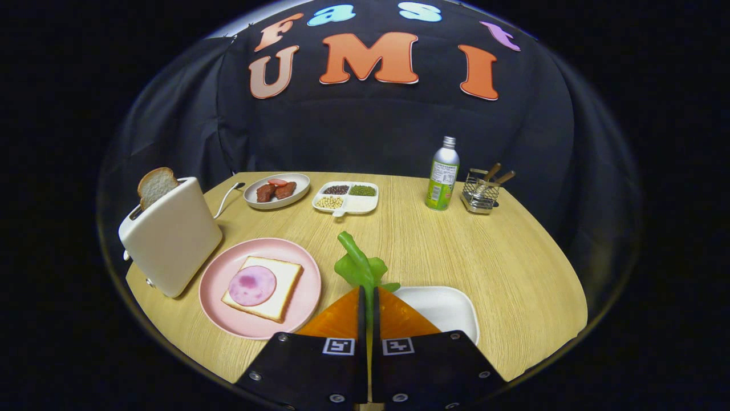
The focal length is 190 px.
Find a white tray. Give the pixel, then the depth in meters. Answer: [447, 305], 0.216m
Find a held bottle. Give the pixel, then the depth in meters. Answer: no held bottle visible
Which one is farther, camera-wise: the pink plate at [219, 273] or the spot at pixel [401, 185]? Answer: spot at pixel [401, 185]
Locate a green bottle with one point. Answer: [442, 174]
